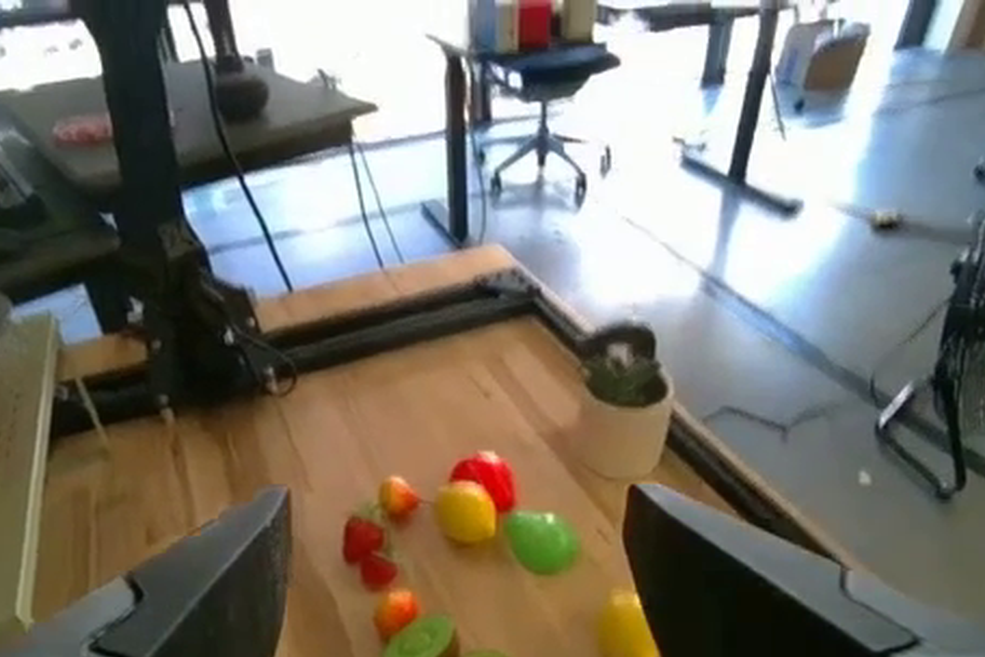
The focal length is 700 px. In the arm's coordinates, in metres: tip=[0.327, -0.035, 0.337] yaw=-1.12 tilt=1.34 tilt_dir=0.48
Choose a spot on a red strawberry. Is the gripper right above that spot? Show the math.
Red strawberry: pixel (363, 537)
Going straight down, the gripper lands: below the picture
Error right in the picture ≈ -0.078 m
Error up in the picture ≈ 0.299 m
Picture right, in the arm's axes = (cos(yaw), sin(yaw)) = (cos(-1.12), sin(-1.12)) = (0.436, -0.900)
Picture up, in the arm's axes = (-sin(yaw), cos(yaw)) = (0.900, 0.436)
Move = error right × picture right + error up × picture up = -0.078 × (0.436, -0.900) + 0.299 × (0.900, 0.436) = (0.235, 0.201) m
New position = tip + move = (0.327, -0.035) + (0.235, 0.201) = (0.562, 0.166) m
Length of the move = √(0.235² + 0.201²) = 0.309 m
Lined up (within 0.02 m)? 0.309 ≥ 0.02, so no
